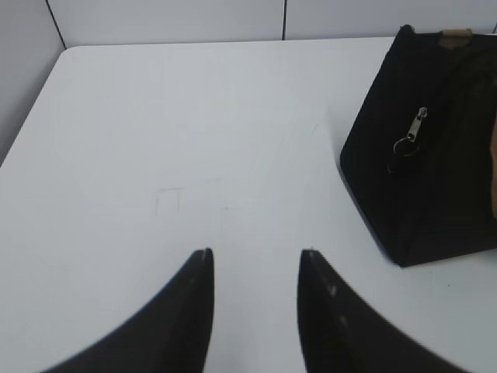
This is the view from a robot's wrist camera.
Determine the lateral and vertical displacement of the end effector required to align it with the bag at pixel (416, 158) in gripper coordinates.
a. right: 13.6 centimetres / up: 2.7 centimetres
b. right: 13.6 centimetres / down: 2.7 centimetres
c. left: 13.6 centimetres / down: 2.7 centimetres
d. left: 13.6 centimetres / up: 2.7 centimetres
b. right: 13.6 centimetres / down: 2.7 centimetres
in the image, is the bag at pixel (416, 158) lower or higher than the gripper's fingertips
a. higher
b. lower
a. higher
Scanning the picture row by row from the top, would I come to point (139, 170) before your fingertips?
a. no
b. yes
b. yes
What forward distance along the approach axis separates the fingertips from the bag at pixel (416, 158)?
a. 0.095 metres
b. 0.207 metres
b. 0.207 metres
